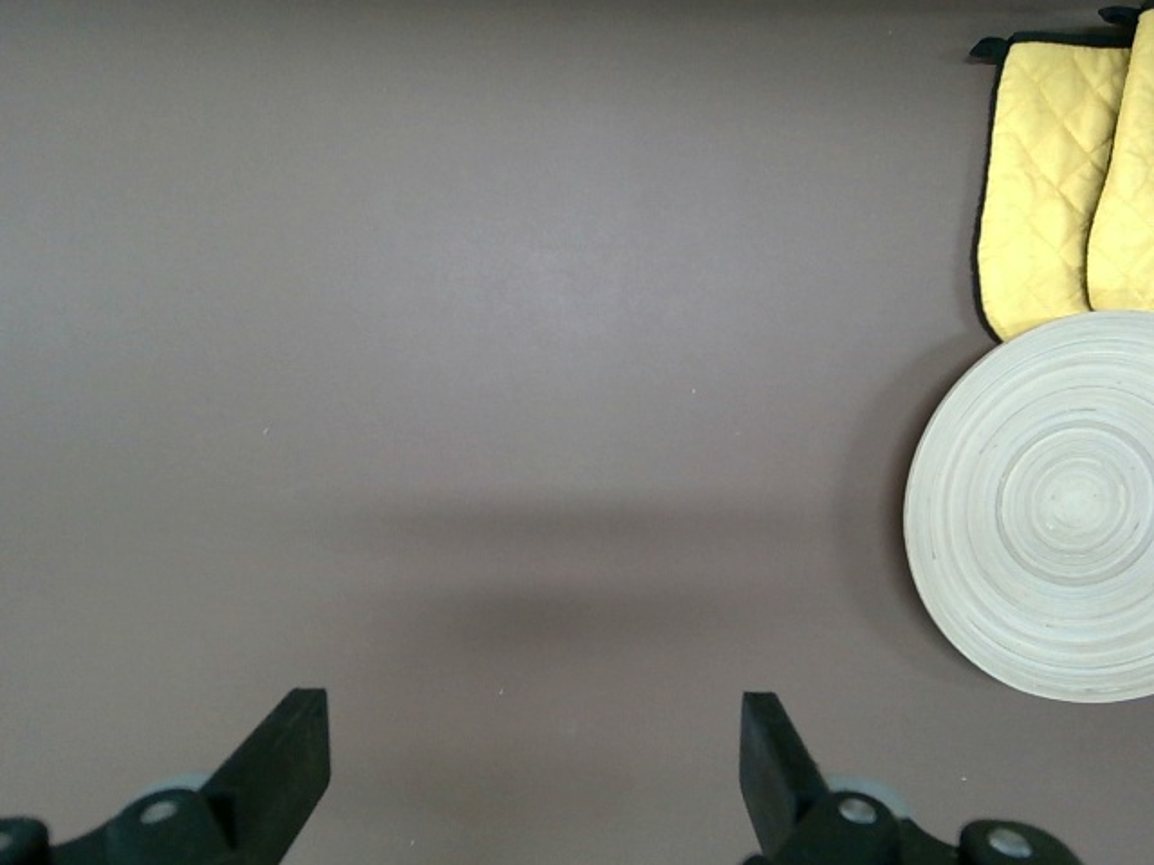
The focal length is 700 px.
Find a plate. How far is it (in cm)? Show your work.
Position in the image: (1032, 476)
Edge pixels: (1028, 332), (1028, 691)
Size in the image = 691 - 332 = 359 px
Real size: about 28.0 cm
Distance = focal length * real size / size in the image = 700 * 28.0 / 359 = 54.6 cm
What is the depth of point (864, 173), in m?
0.523
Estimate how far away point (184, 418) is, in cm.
54.1
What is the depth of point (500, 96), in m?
0.518
